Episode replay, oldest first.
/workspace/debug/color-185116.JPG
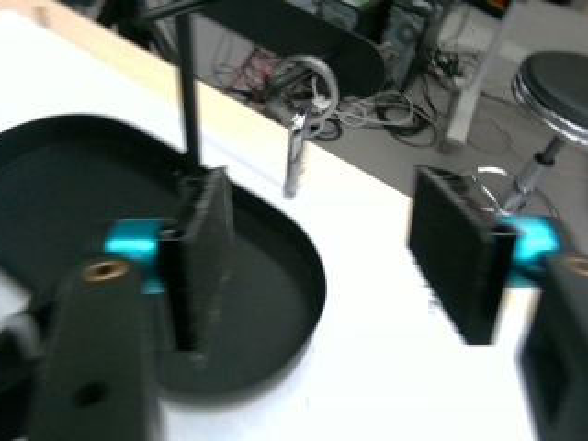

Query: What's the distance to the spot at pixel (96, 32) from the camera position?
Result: around 48.7 centimeters
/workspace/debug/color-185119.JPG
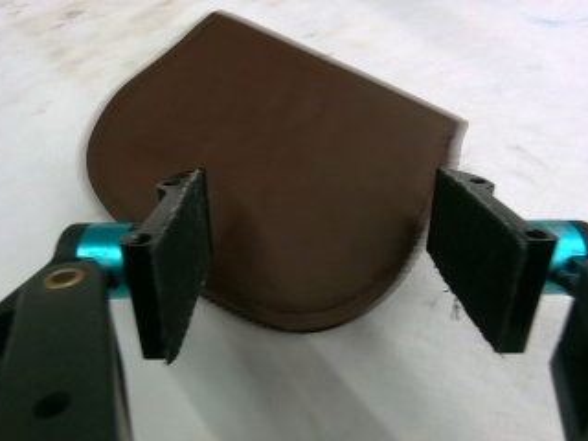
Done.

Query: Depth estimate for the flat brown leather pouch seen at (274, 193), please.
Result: around 12.6 centimeters
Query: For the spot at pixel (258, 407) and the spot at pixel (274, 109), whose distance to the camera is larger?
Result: the spot at pixel (274, 109)
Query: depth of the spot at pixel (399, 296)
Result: around 11.7 centimeters
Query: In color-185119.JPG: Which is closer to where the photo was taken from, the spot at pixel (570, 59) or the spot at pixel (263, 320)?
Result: the spot at pixel (263, 320)
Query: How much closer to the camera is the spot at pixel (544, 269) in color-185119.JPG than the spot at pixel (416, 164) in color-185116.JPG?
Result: 142.9 centimeters
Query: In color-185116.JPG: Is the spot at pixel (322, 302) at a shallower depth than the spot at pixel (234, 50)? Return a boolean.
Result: true
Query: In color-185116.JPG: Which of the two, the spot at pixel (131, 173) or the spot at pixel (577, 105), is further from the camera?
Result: the spot at pixel (577, 105)
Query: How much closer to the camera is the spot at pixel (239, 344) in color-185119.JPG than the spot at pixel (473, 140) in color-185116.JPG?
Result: 152.7 centimeters
